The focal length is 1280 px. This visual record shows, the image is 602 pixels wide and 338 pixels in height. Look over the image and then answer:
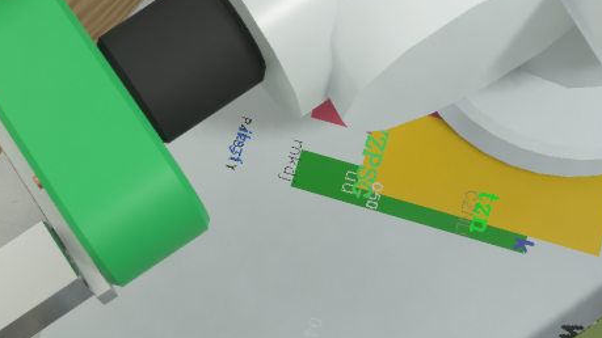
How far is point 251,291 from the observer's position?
549 millimetres

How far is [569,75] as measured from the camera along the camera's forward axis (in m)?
0.523

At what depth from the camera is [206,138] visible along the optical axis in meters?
0.567

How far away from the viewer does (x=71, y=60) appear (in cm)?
41.9

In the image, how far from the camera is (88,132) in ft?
1.348
